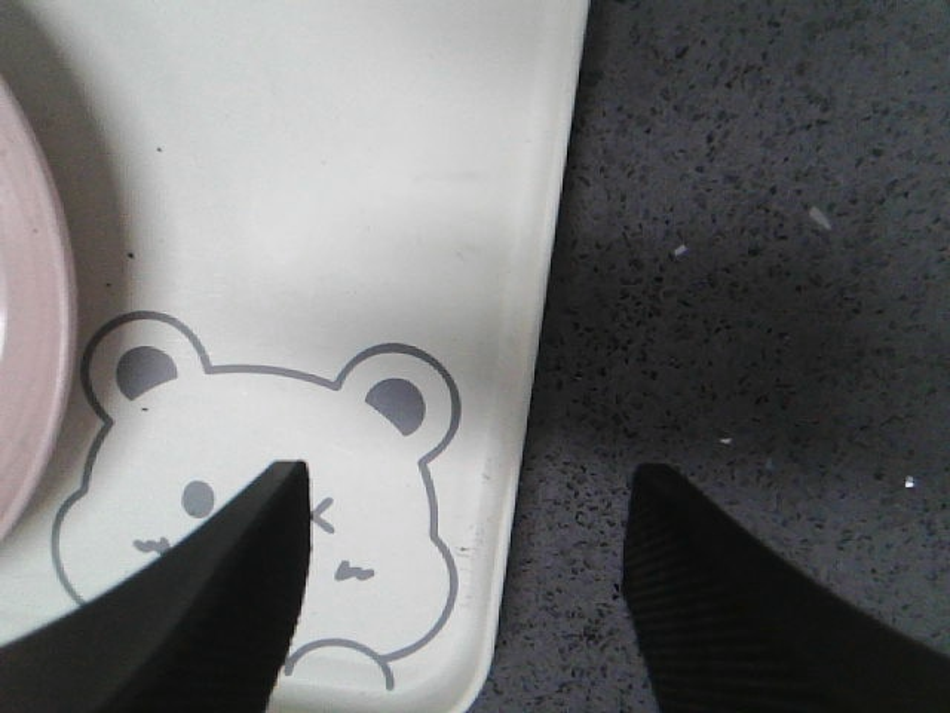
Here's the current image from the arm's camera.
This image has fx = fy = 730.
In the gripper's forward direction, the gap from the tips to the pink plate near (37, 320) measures 84 millimetres.
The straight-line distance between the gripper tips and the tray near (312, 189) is 108 millimetres.
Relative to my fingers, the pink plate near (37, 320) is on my left.
